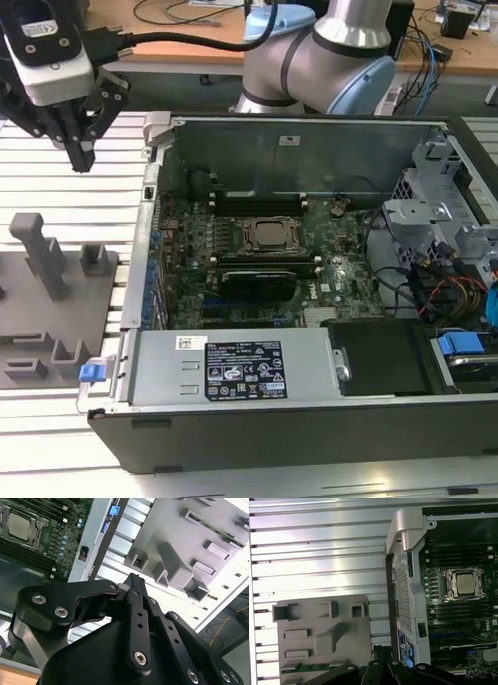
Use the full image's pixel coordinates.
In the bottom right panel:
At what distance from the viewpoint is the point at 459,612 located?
358 millimetres

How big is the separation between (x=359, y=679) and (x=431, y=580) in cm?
30.8

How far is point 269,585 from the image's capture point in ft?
1.221

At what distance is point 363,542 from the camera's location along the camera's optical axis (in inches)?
14.97

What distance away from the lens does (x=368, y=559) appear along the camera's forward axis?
0.379m

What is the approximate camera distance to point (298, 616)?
363mm

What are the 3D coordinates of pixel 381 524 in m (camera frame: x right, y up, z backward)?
(0.022, 0.172, -0.383)

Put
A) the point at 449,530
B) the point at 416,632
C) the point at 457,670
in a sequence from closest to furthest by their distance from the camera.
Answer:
the point at 416,632 → the point at 449,530 → the point at 457,670

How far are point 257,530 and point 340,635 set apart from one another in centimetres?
33.3

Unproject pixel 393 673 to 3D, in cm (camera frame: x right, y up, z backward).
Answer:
(1.3, -5.1, -9.9)

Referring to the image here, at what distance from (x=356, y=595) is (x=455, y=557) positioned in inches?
9.90

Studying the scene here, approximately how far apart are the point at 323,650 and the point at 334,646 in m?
0.017

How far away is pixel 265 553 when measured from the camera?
37.5 cm

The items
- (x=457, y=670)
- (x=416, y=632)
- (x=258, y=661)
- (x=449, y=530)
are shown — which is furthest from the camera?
(x=258, y=661)

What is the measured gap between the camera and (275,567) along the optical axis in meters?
0.374

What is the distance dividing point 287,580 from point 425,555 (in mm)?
334

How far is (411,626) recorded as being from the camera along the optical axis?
22.8 centimetres

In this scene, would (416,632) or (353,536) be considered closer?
(416,632)

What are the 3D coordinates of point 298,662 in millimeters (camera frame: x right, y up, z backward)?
(-172, -161, -355)

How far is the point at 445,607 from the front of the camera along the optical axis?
35.8cm

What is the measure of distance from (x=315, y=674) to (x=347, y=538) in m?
0.333

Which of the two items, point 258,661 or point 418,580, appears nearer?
point 418,580

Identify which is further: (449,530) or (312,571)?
(312,571)
